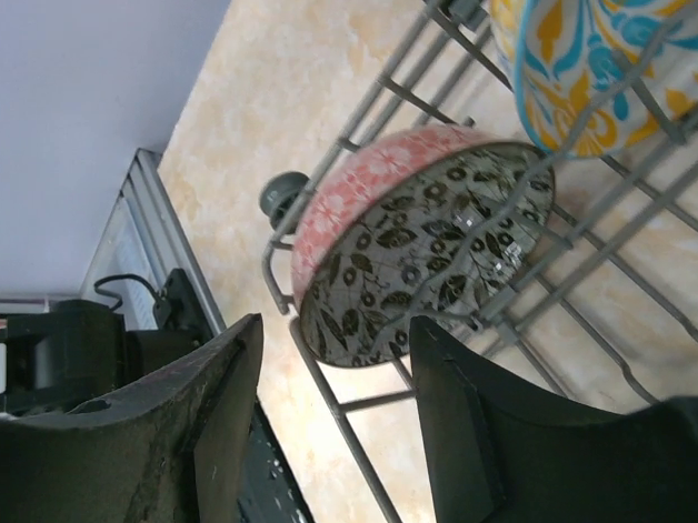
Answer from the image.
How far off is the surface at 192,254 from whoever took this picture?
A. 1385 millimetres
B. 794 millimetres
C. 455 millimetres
C
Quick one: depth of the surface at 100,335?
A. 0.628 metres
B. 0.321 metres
B
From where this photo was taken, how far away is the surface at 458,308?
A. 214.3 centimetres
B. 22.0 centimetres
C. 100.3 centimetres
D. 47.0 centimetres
B
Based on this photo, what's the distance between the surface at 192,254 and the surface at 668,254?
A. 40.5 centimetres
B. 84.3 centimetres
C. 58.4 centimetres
A
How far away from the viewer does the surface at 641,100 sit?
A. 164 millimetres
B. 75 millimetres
A
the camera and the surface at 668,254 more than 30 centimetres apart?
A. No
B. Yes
A
